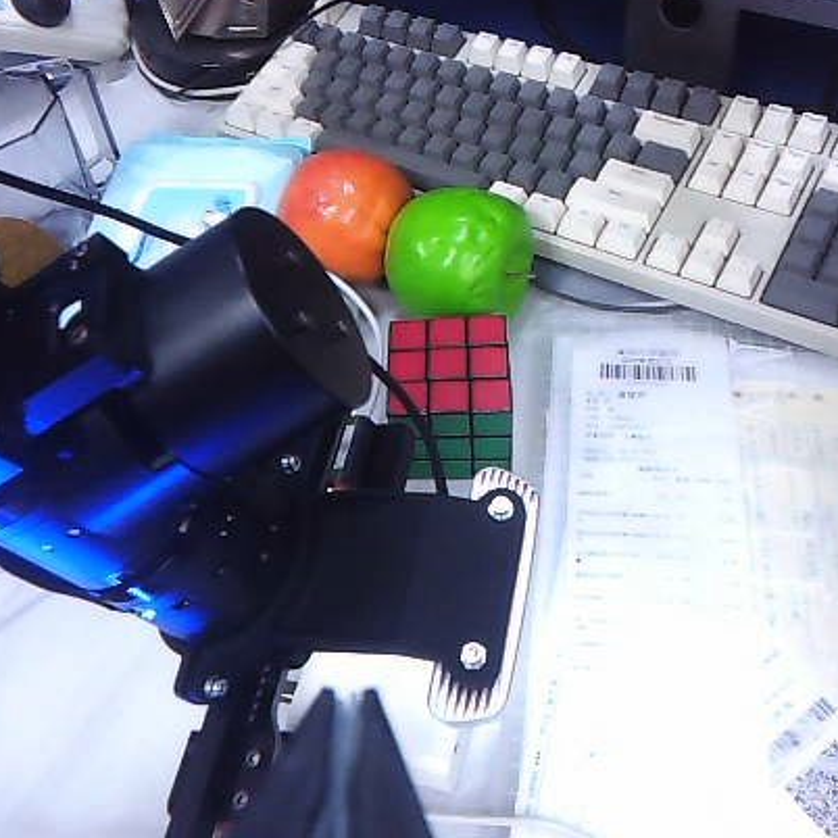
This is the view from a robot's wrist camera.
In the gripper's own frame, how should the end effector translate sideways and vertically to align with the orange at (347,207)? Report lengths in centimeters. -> 4.7 centimeters to the left / 12.5 centimeters down
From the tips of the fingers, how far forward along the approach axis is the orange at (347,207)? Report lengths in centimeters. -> 40.4 centimeters
